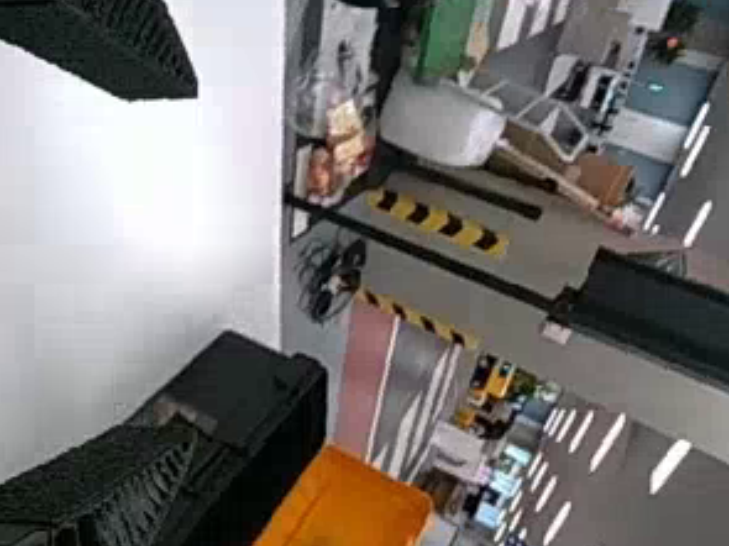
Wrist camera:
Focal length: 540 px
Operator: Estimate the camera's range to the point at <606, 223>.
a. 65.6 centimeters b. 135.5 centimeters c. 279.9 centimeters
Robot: c. 279.9 centimeters
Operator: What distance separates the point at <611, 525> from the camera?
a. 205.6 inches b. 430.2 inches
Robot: a. 205.6 inches
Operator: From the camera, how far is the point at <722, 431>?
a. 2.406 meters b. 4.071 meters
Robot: a. 2.406 meters
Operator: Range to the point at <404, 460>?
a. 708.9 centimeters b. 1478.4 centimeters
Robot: a. 708.9 centimeters
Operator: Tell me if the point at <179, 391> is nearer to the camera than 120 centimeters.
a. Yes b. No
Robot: a. Yes
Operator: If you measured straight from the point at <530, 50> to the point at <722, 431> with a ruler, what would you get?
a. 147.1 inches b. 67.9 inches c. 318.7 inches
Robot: a. 147.1 inches
